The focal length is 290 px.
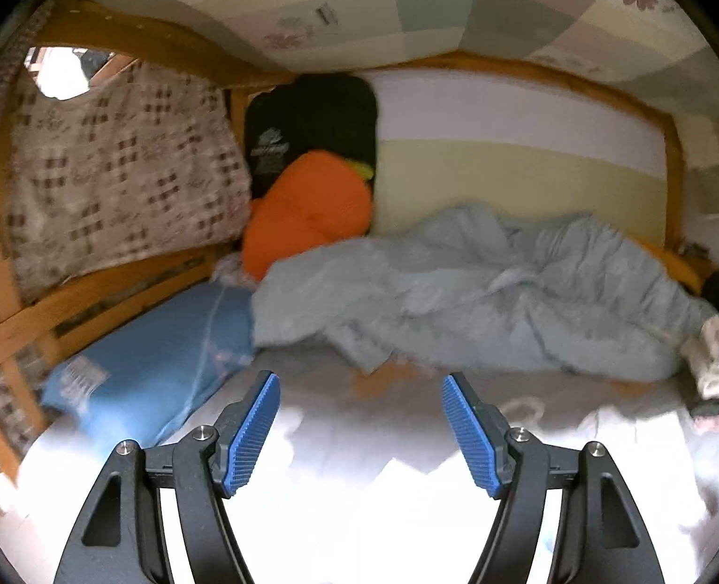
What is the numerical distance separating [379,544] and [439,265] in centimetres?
62.0

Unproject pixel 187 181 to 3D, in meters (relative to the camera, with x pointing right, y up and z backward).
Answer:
(-0.516, 0.336, -0.711)

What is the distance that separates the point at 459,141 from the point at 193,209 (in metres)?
0.92

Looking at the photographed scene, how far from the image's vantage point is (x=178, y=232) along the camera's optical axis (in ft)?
2.22

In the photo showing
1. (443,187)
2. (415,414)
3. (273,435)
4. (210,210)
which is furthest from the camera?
(443,187)

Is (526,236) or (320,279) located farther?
(526,236)

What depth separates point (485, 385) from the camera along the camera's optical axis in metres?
0.52

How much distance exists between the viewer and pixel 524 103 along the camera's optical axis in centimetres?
79.4

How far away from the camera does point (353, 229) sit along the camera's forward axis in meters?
0.93

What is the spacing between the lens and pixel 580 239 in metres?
0.73

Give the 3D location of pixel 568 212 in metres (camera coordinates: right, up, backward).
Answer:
(0.817, 0.317, -0.885)

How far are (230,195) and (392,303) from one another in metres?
0.62

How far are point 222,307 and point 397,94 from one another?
933 millimetres

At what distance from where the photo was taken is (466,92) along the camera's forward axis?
0.83 m

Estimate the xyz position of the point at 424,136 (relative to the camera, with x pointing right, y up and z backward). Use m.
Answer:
(0.235, 0.567, -0.925)

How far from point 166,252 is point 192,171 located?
0.906 feet

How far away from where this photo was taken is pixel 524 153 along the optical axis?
2.840 feet

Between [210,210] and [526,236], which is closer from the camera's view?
[210,210]

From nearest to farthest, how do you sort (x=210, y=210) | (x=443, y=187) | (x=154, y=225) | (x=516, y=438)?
(x=516, y=438) < (x=154, y=225) < (x=210, y=210) < (x=443, y=187)

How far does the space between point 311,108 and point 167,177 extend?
0.55m

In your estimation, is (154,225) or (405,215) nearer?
(154,225)

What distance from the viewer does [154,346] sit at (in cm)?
45.2

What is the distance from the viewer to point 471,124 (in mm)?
875
